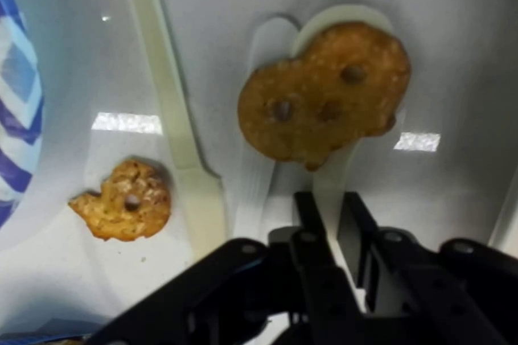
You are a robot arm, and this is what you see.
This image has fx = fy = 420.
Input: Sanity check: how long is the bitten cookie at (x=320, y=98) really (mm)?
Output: About 61 millimeters
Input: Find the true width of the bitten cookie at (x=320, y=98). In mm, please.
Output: About 36 millimeters
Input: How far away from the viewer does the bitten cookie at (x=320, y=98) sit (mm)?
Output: About 145 millimeters
